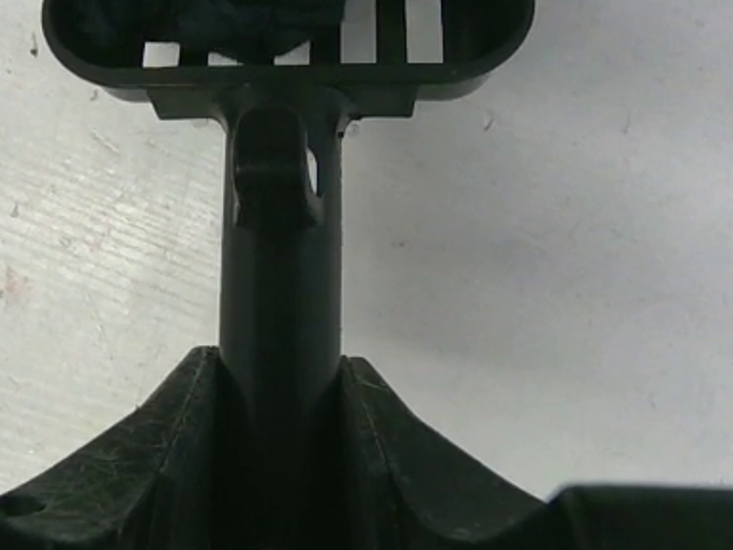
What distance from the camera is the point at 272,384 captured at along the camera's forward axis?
12.4 cm

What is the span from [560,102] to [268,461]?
0.14 m

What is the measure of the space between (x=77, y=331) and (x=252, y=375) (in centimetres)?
12.1

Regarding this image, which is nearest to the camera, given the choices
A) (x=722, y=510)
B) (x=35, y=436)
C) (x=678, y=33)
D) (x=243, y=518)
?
(x=722, y=510)

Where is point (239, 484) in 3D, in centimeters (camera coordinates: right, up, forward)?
(-2.0, -3.4, 11.9)

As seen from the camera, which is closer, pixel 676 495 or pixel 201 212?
pixel 676 495

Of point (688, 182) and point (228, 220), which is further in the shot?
point (688, 182)

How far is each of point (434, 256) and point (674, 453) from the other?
0.10 metres

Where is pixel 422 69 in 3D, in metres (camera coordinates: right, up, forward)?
(0.011, 0.040, 0.146)

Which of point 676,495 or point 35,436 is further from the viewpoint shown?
point 35,436

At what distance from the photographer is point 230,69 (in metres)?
0.14

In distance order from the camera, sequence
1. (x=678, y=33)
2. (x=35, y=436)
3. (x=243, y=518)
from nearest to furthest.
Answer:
(x=243, y=518) < (x=678, y=33) < (x=35, y=436)

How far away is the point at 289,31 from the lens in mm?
168

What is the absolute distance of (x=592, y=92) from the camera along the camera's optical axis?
215mm

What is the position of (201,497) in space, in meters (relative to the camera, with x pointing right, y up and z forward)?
(-0.024, -0.032, 0.108)

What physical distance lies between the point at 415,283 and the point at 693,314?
0.09 metres

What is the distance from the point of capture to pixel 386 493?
81 mm

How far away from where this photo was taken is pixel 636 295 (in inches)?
9.14

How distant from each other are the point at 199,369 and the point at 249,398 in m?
0.01

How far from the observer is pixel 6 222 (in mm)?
213

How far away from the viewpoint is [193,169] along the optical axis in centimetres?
21.3

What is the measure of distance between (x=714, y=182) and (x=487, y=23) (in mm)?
99

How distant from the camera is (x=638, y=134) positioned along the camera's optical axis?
219mm
